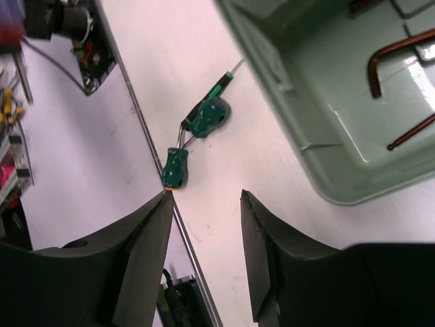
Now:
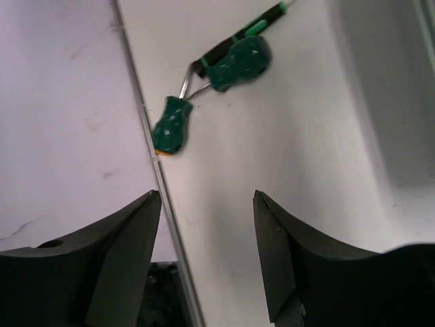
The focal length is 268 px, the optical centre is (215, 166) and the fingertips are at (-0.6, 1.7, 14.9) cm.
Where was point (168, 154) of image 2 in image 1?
[175, 188]
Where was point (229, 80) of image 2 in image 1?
[203, 129]
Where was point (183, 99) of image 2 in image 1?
[179, 148]
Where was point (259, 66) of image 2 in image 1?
[218, 115]
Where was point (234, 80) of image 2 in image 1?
[206, 128]
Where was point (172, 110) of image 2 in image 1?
[173, 156]
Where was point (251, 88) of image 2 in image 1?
[221, 131]
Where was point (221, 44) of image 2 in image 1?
[196, 106]
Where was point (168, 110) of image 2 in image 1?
[170, 157]
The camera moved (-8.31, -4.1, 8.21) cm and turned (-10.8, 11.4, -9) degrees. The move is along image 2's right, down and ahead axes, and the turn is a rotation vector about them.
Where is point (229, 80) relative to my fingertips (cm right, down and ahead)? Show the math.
Match in image 1: (203, 129)
Lens distortion: small
Without the rotation = (203, 129) rotated by (10.8, -11.4, 9) degrees = (157, 68)
Parallax in x = 157 - 229 = -72 px
Pixels from centre = 157 - 215 = -58 px
Depth = (focal length * move right - pixels from centre * move ahead) / parallax = (268 * (-8.31) - (-58) * 8.21) / (-72) = (-2227.08 - (-476.18)) / (-72) = -1750.9 / (-72) = 24.3 cm
Right of the camera = (x - centre x) * depth / focal length = (229 - 215) * 24.3 / 268 = 1.3 cm
Down from the camera = (y - centre y) * depth / focal length = (80 - 166) * 24.3 / 268 = -7.8 cm
Offset = (right, down, depth) - fingertips = (1.3, -7.8, 24.3) - (-0.6, 1.7, 14.9) = (1.9, -9.5, 9.4) cm
Would the fingertips close on that exact spot? no
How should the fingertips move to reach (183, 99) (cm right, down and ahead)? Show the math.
Match in image 1: (179, 148)
Lens distortion: small
Without the rotation = (179, 148) rotated by (10.8, -11.4, 9) degrees = (128, 83)
Parallax in x = 128 - 183 = -55 px
Pixels from centre = 128 - 215 = -87 px
Depth = (focal length * move right - pixels from centre * move ahead) / parallax = (268 * (-8.31) - (-87) * 8.21) / (-55) = (-2227.08 - (-714.27)) / (-55) = -1512.81 / (-55) = 27.5 cm
Right of the camera = (x - centre x) * depth / focal length = (183 - 215) * 27.5 / 268 = -3.3 cm
Down from the camera = (y - centre y) * depth / focal length = (99 - 166) * 27.5 / 268 = -6.9 cm
Offset = (right, down, depth) - fingertips = (-3.3, -6.9, 27.5) - (-0.6, 1.7, 14.9) = (-2.7, -8.6, 12.6) cm
Would the fingertips close on that exact spot? no
